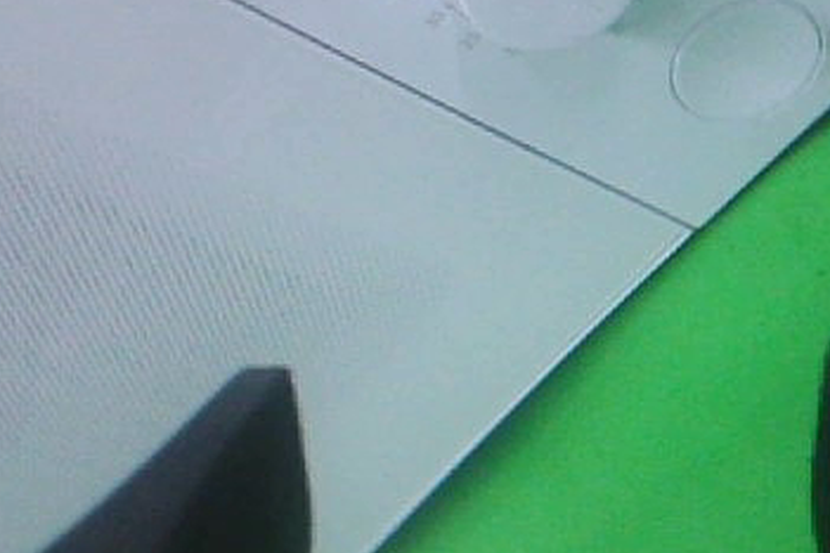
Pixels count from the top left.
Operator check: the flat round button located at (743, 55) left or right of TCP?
Right!
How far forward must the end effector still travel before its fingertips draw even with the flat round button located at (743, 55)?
About 14.8 cm along the axis.
